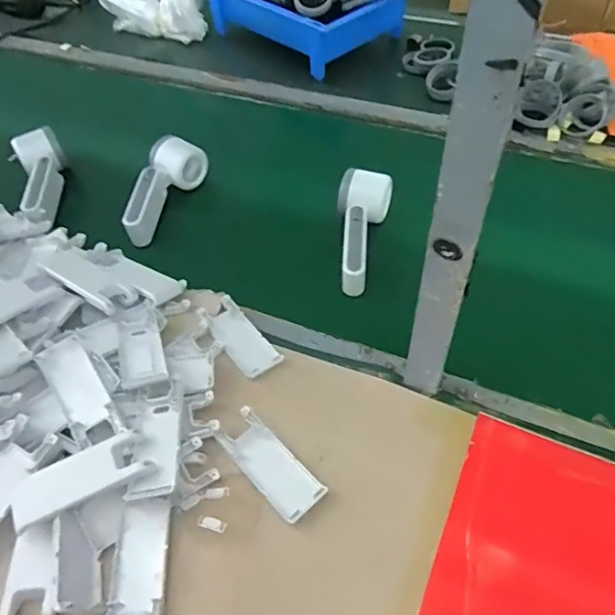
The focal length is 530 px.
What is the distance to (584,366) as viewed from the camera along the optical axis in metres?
0.69

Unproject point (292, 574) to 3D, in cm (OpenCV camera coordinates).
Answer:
(-1.1, 19.9, 39.2)

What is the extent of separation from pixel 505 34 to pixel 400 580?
0.35 m

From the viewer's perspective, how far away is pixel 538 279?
2.353 ft

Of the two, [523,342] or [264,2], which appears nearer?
[523,342]

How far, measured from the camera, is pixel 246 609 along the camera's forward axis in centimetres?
37.9

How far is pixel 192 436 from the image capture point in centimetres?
43.7

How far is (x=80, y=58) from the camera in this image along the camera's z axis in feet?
3.21

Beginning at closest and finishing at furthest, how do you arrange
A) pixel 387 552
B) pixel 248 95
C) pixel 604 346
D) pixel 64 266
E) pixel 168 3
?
pixel 387 552 → pixel 64 266 → pixel 604 346 → pixel 248 95 → pixel 168 3

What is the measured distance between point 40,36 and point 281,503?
105.0 cm

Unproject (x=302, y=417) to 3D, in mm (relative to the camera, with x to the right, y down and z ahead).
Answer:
(-4, 97, 464)

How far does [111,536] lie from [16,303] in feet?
0.77

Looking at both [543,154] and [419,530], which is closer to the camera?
[419,530]

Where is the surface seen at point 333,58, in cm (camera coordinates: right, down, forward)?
(4.2, -40.0, 84.5)

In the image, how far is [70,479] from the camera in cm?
39.8

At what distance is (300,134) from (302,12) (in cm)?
26.5

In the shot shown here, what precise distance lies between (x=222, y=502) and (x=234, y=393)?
0.09 m

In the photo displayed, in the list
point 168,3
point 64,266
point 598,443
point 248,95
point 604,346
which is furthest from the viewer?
point 168,3

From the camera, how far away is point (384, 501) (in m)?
0.42

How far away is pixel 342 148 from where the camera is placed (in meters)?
0.97

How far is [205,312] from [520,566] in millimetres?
355

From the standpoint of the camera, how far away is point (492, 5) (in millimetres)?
233

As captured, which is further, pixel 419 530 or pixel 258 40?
pixel 258 40
